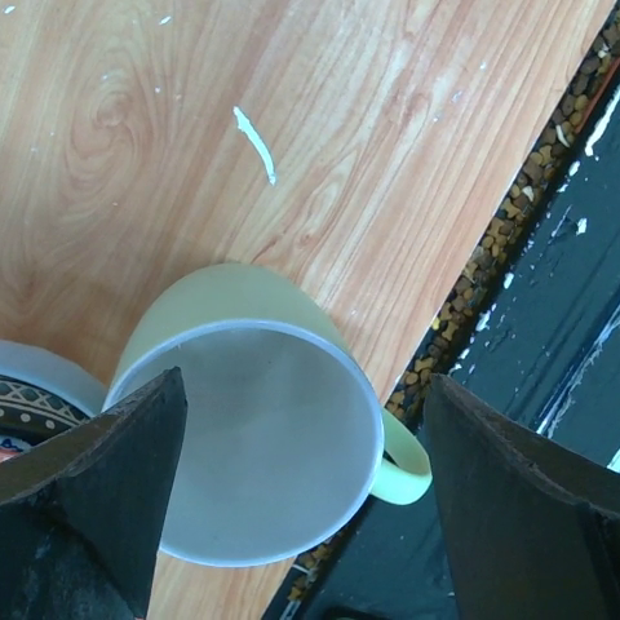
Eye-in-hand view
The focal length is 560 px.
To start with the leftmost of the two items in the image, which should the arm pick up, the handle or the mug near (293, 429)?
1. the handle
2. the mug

2. the mug

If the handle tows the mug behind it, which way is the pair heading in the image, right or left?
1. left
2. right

2. right

